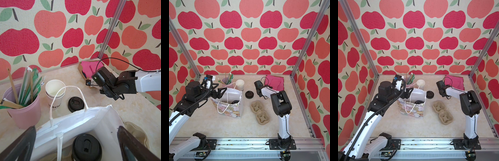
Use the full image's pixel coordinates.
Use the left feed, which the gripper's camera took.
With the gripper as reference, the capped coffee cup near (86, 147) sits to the right.
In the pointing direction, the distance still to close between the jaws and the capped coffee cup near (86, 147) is 9 centimeters.
